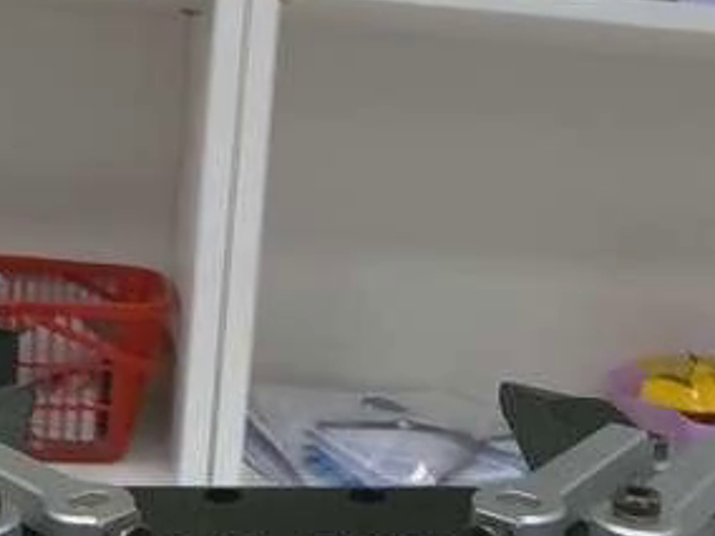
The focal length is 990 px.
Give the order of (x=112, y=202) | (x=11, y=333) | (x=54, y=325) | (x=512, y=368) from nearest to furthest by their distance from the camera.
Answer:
(x=11, y=333), (x=54, y=325), (x=112, y=202), (x=512, y=368)

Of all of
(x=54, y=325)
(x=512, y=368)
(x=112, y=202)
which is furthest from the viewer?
(x=512, y=368)

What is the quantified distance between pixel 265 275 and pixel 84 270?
0.155m

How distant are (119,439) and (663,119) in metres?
0.555

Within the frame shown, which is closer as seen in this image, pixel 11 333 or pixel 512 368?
pixel 11 333

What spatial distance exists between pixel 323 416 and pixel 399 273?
221 mm

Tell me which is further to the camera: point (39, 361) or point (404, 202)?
point (404, 202)

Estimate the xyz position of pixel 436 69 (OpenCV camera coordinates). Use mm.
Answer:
(67, -172, 855)

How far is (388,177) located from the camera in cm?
86.4

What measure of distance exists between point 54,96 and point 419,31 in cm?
30.4

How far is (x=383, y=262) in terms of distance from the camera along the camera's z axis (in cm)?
87.6

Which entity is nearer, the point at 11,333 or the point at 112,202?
the point at 11,333

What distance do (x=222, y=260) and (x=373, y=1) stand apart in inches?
7.31

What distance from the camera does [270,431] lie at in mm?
728

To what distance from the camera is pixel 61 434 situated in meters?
0.669

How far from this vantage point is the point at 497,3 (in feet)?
2.019

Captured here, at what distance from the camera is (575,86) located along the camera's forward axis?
2.913 ft

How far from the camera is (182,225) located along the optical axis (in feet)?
2.431

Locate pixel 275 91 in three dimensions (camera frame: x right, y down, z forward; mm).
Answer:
(-70, -150, 827)

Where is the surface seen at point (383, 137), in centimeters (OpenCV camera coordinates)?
(2.2, -11.3, 85.6)

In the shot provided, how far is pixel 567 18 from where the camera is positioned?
63.2 centimetres

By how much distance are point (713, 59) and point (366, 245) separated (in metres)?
0.326

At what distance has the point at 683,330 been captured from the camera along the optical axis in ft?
3.137
